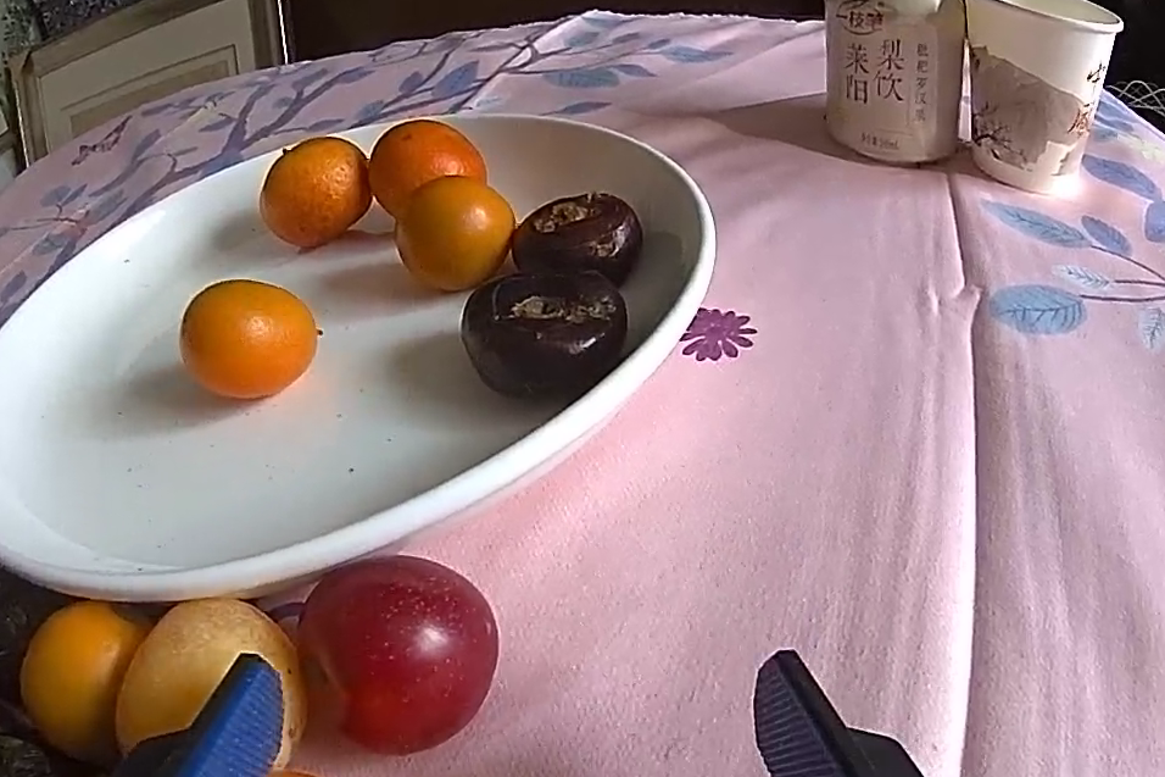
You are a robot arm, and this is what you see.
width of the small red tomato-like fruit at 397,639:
1.4 in
